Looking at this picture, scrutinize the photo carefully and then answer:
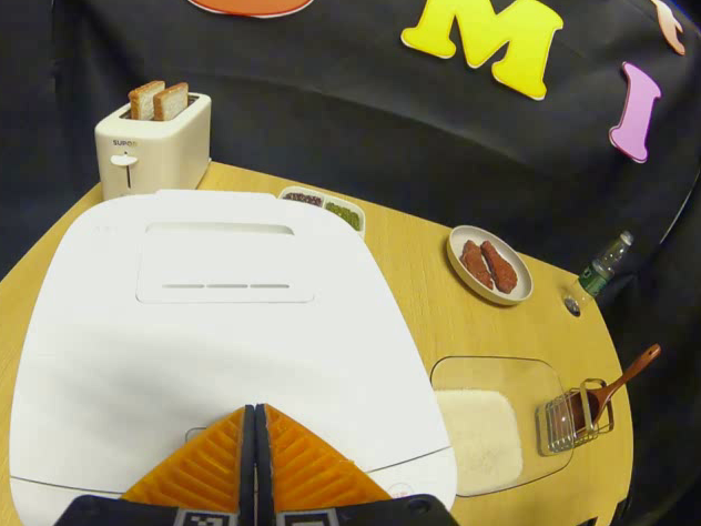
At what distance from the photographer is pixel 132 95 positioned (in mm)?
336

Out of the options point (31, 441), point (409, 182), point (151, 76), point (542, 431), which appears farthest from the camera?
point (409, 182)

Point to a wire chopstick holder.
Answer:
(573,417)

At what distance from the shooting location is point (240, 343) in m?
0.169

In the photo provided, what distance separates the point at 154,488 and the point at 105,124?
435mm

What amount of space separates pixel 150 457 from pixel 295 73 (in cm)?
66.6

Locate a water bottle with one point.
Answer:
(605, 264)

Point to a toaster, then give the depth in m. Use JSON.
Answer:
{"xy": [152, 145], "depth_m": 0.337}

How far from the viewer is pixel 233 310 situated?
0.597 feet

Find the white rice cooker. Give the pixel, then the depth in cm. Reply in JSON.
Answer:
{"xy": [224, 329], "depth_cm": 17.2}

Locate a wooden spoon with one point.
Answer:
[626,378]

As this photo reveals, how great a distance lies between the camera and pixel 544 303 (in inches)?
23.85

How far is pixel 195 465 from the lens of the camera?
0.092 metres

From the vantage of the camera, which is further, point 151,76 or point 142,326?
point 151,76

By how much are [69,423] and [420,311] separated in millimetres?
424

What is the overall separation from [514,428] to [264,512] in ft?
1.280

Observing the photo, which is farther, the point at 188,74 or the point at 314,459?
the point at 188,74

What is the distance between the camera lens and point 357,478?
0.096 m

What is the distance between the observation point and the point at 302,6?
1.571 feet

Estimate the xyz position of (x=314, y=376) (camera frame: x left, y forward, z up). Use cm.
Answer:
(1.6, 16.8, -6.5)

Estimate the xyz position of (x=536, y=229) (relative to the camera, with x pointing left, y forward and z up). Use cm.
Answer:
(-47.5, 80.3, 9.4)

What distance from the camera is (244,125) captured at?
2.018 feet
